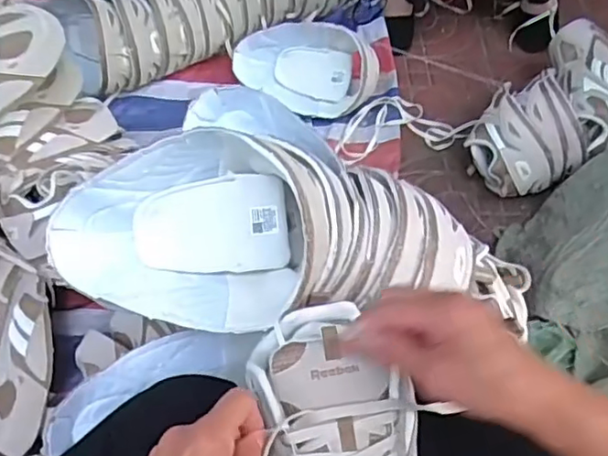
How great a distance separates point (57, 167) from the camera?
2.499 ft

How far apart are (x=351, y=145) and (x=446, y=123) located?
7.12 inches

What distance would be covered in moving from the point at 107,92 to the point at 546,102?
0.705 meters

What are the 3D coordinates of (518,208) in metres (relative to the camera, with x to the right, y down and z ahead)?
(0.351, -0.032, 0.983)

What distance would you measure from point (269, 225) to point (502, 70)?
0.780 meters

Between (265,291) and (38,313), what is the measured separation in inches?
14.31

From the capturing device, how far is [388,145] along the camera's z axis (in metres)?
1.032

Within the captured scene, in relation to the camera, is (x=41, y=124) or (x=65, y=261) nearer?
(x=65, y=261)

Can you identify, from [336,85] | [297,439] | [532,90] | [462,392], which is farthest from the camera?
[336,85]

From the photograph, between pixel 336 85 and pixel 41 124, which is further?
pixel 336 85

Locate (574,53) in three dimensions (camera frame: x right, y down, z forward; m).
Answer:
(0.438, -0.282, 0.973)

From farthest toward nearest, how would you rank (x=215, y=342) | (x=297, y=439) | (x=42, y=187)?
(x=42, y=187) → (x=215, y=342) → (x=297, y=439)

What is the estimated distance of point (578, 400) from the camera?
33.6 centimetres

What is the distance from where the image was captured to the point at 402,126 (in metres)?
1.043

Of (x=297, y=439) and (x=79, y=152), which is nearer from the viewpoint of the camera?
(x=297, y=439)

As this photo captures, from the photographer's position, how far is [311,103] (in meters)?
1.046

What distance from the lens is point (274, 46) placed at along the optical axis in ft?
3.388

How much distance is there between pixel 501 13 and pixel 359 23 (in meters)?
0.297

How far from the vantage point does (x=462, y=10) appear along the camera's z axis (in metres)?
1.179

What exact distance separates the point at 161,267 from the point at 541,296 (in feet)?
1.688

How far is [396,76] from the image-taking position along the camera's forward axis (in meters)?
1.091

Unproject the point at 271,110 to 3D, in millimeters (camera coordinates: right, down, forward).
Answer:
(-32, -115, 589)

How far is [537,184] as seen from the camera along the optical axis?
3.084 ft
